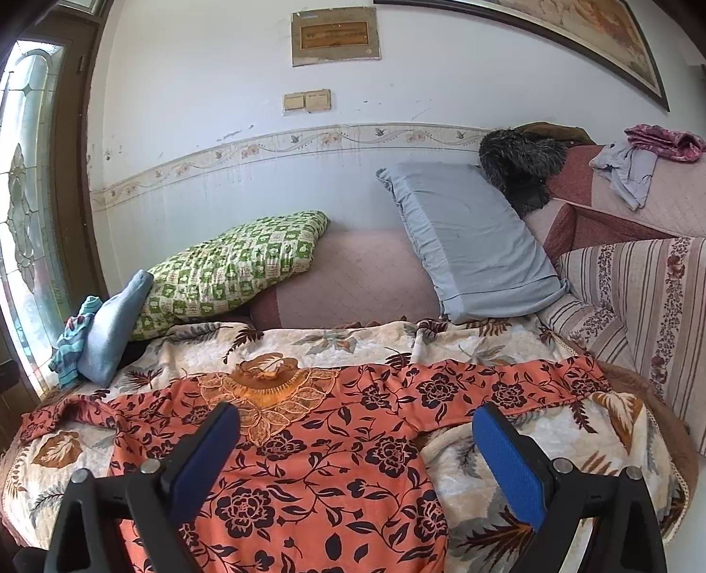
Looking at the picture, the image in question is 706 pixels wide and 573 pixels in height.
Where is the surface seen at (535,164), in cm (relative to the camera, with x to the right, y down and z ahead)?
(59.2, -42.1, 76.1)

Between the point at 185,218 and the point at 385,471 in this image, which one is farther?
the point at 185,218

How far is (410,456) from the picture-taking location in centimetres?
32.8

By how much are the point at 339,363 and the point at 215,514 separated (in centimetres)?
40.1

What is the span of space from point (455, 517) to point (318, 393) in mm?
324

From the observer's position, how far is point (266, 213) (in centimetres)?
104.3

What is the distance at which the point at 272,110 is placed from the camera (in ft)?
3.041

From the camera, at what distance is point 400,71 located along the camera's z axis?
2.890ft

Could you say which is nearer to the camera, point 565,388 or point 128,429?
point 128,429

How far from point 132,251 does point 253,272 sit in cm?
86.8

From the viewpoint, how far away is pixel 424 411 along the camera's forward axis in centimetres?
43.3

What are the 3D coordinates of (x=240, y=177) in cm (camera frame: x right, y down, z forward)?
(-42.2, -42.3, 99.9)

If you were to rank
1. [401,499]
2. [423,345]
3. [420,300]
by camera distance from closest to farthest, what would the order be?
1. [401,499]
2. [423,345]
3. [420,300]

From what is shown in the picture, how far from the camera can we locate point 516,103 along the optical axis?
35.28 inches

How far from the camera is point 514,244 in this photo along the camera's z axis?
721 millimetres

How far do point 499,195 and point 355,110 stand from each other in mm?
587

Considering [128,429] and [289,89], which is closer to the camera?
[128,429]

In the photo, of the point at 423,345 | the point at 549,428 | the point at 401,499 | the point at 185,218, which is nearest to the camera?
the point at 401,499

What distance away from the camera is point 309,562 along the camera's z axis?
0.199 metres

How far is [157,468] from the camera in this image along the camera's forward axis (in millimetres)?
58

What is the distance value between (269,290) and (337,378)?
1.225 ft

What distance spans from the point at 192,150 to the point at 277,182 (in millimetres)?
408

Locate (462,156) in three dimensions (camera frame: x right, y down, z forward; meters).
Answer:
(0.412, -0.504, 0.976)
